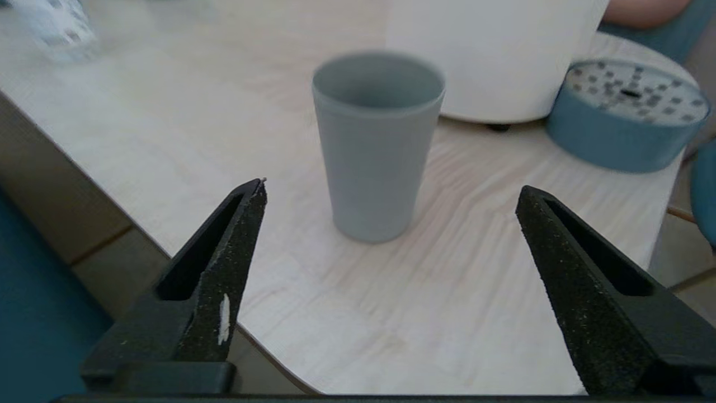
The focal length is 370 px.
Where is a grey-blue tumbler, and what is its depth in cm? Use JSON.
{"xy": [377, 143], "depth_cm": 21.6}
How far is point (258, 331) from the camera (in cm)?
24.0
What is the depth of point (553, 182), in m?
0.332
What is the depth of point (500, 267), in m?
0.269
